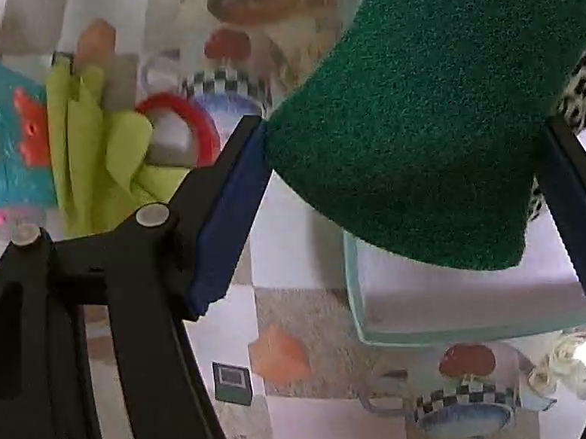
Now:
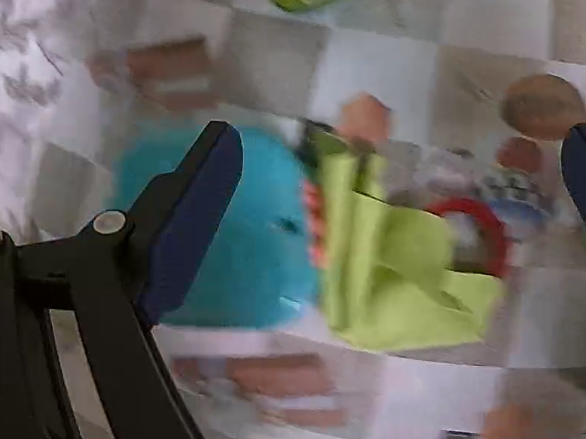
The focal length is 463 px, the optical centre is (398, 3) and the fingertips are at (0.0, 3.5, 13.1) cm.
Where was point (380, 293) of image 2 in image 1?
[100, 196]
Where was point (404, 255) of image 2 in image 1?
[115, 156]
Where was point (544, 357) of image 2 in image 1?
[301, 274]
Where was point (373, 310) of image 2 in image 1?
[97, 213]
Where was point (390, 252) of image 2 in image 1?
[107, 156]
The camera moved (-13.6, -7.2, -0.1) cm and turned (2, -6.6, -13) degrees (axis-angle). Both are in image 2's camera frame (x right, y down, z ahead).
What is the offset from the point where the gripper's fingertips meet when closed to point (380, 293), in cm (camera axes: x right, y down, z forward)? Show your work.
In image 1: (100, 196)
Lens distortion: too large to triangulate
Estimated depth ≈ 19.6 cm
Right of the camera ≈ -0.9 cm
Down from the camera ≈ 14.3 cm
From the fingertips = (right, down, depth) − fingertips = (-0.9, 14.3, 19.6) − (0.0, 3.5, 13.1) = (-0.9, 10.8, 6.5) cm
Between the fingers? no
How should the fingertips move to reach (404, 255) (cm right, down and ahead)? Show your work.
In image 1: (115, 156)
Lens distortion: too large to triangulate
Estimated depth ≈ 20.4 cm
Right of the camera ≈ 0.3 cm
Down from the camera ≈ 12.4 cm
From the fingertips = (right, down, depth) − fingertips = (0.3, 12.4, 20.4) − (0.0, 3.5, 13.1) = (0.3, 8.9, 7.3) cm
Between the fingers? no
